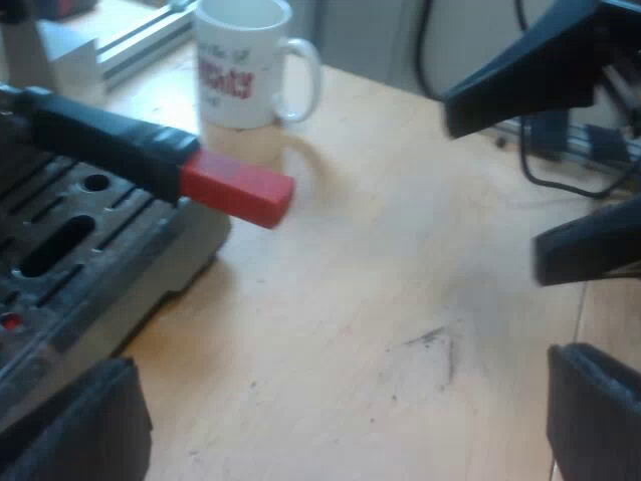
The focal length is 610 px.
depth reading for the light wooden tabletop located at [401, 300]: 426 millimetres
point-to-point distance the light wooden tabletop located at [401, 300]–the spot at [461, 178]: 167 millimetres
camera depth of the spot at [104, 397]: 100 millimetres
